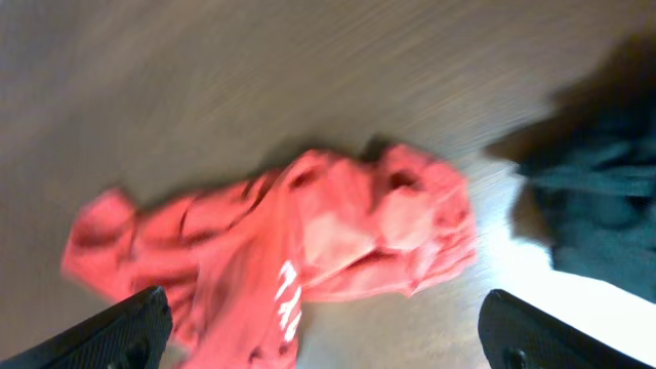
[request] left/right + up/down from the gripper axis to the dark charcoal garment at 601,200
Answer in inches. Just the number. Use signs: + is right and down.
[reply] [9.7, 2.6]
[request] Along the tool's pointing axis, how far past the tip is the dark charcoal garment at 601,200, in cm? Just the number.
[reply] 19.1
